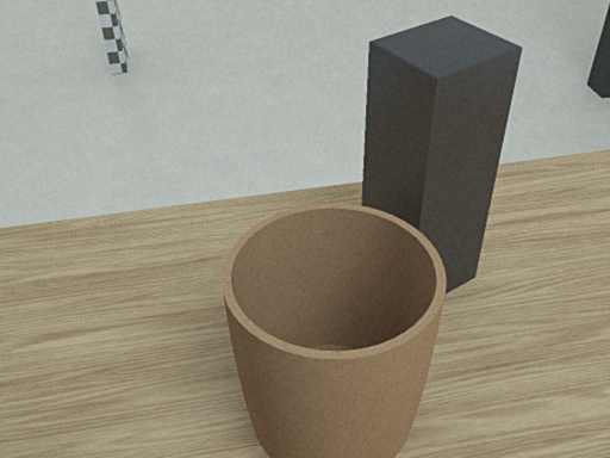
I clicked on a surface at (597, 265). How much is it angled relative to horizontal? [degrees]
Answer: 0°
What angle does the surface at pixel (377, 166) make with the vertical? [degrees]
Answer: 0°
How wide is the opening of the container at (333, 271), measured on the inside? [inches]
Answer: 3.9in
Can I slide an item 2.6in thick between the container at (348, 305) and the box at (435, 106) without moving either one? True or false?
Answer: false
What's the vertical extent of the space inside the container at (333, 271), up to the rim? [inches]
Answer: 4.2in
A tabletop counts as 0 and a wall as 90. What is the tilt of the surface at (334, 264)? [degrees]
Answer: 88°
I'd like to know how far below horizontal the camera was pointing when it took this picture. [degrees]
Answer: 40°
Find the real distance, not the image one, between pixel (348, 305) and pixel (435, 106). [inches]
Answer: 5.2in
